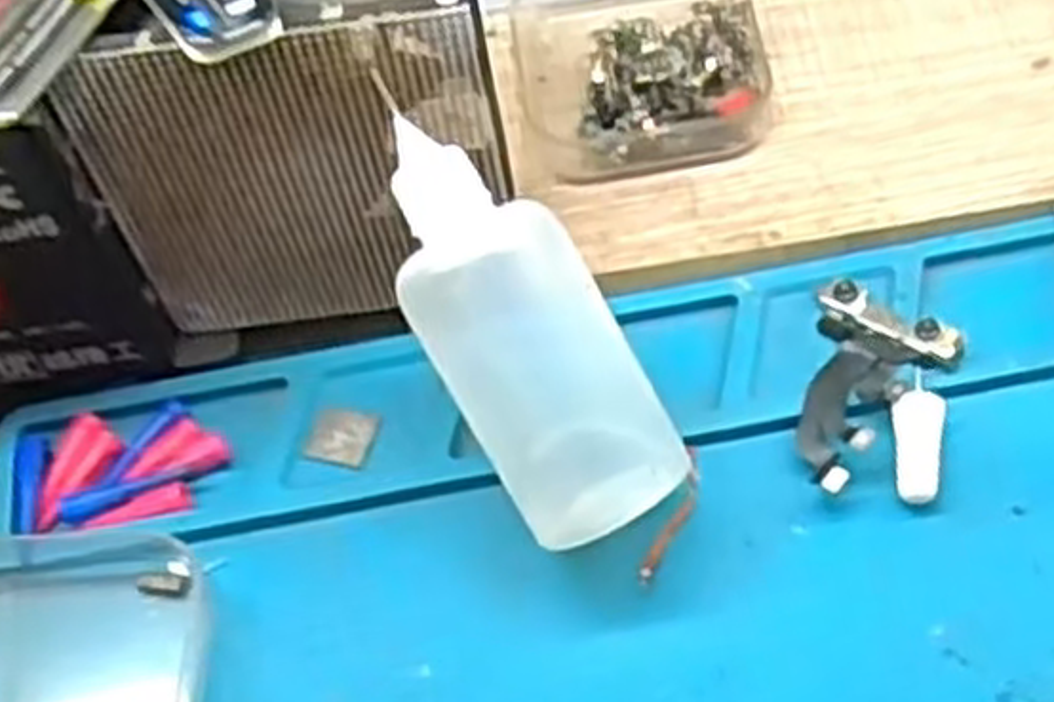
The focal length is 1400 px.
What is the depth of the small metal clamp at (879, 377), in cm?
30.3
